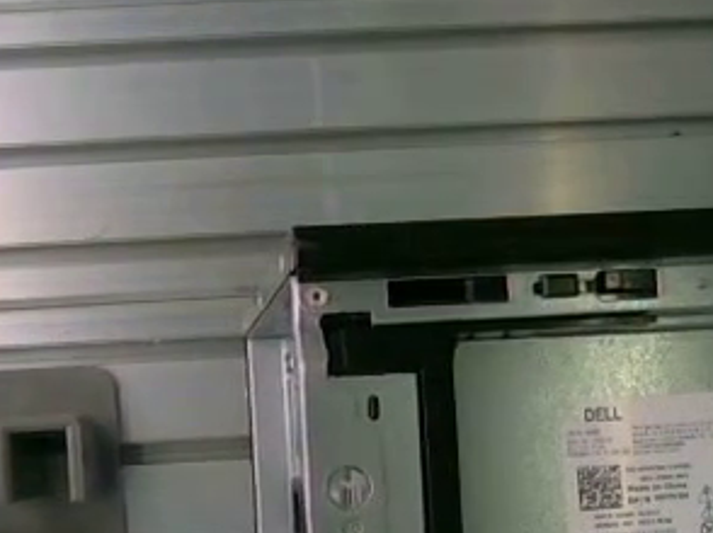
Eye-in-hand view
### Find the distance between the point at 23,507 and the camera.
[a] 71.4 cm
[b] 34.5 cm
b

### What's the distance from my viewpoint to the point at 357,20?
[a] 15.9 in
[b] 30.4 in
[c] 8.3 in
a

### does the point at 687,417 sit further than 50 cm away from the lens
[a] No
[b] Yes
a

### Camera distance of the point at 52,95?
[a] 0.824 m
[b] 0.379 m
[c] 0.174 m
b

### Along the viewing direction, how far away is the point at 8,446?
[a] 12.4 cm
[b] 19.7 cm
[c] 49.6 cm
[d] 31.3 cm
d

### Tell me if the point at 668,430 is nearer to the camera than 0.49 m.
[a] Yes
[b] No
a

